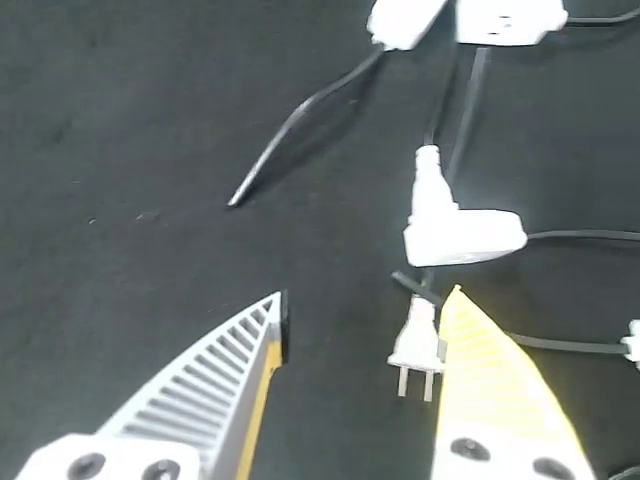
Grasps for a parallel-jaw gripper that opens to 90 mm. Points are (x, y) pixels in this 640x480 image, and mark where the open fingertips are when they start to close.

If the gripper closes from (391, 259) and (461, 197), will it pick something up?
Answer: Yes

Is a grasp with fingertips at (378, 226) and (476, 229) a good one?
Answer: No

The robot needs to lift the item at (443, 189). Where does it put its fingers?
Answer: [[390, 269], [471, 192]]

